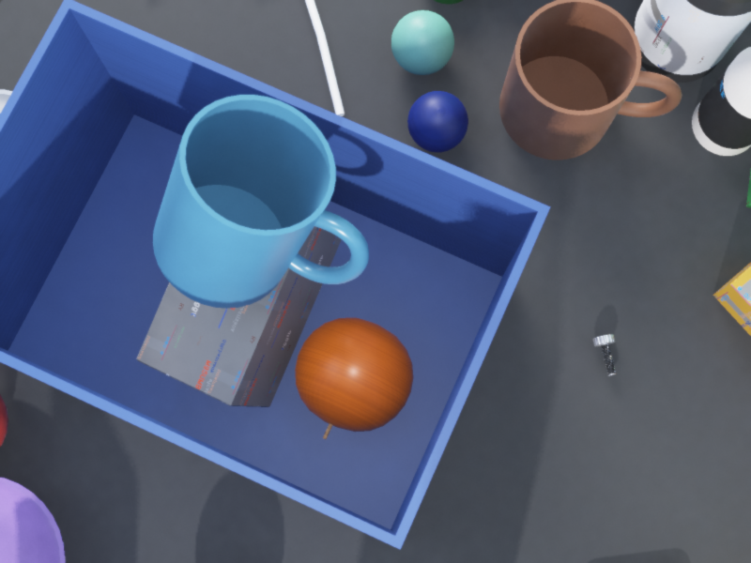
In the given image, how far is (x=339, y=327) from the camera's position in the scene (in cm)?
67.1

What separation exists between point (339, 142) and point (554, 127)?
165 mm

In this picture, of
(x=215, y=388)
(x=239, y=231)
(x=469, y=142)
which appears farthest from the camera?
(x=469, y=142)

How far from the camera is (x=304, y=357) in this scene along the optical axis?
0.67m

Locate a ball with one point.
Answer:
(437,121)

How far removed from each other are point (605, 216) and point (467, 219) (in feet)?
0.49

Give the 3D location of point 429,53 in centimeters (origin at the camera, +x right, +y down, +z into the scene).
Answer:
(3.8, -15.9, 74.1)

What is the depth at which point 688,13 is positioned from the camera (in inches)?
26.95

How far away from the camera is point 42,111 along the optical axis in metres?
0.63

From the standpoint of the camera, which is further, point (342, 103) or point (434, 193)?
point (342, 103)

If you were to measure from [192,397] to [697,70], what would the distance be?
423 millimetres

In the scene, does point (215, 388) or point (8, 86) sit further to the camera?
point (8, 86)

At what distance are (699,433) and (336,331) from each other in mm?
262

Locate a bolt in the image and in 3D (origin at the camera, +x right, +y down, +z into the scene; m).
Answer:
(606, 351), at (0.158, 0.048, 0.726)

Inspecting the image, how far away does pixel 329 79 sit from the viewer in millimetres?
772

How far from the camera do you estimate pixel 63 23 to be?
60.7 cm

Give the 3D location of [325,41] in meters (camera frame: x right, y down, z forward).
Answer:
(-0.037, -0.176, 0.778)

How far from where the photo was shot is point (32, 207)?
672mm

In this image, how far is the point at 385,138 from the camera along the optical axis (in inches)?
23.19
